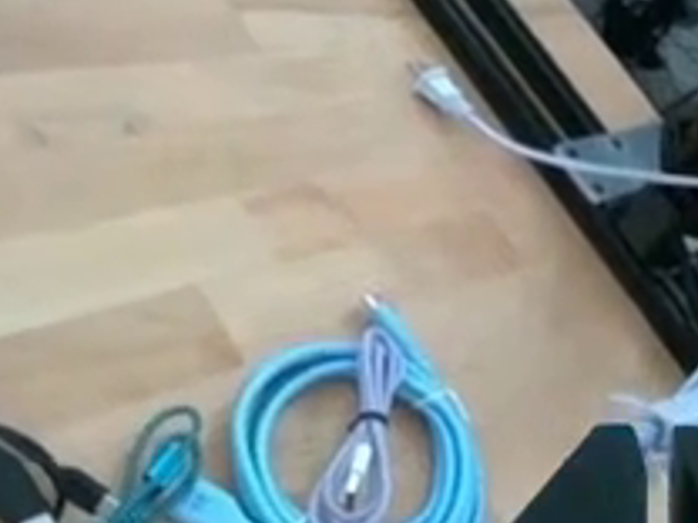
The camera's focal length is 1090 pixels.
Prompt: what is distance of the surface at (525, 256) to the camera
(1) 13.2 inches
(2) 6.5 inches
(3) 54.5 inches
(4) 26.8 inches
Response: 4

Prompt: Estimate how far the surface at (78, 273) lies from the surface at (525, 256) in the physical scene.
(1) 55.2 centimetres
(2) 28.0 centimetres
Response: 2

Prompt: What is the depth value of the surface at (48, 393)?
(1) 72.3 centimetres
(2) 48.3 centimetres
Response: 2

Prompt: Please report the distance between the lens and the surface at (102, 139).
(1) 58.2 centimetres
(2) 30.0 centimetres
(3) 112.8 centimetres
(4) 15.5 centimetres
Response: 1

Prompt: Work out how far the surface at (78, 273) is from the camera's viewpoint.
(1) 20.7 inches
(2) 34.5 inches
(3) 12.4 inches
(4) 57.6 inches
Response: 1

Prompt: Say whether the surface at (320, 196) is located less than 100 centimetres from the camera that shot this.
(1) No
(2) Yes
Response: 2

